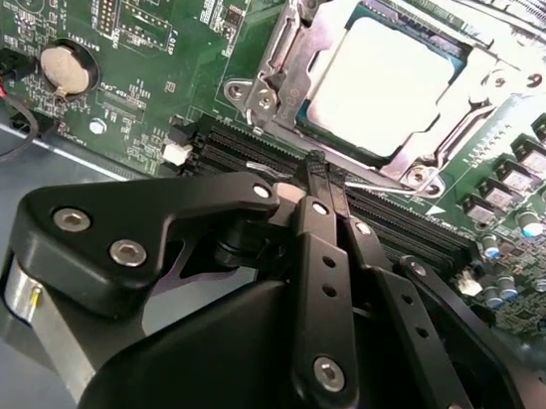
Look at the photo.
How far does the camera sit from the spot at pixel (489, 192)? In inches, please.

Somewhere near 6.2in.

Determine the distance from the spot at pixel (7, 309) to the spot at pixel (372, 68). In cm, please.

Around 12.4cm, point to point.

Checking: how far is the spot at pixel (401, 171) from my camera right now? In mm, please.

It's roughly 161mm from the lens.

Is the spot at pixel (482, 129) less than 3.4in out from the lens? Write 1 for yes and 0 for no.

0

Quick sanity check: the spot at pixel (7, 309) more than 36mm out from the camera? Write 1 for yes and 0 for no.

1

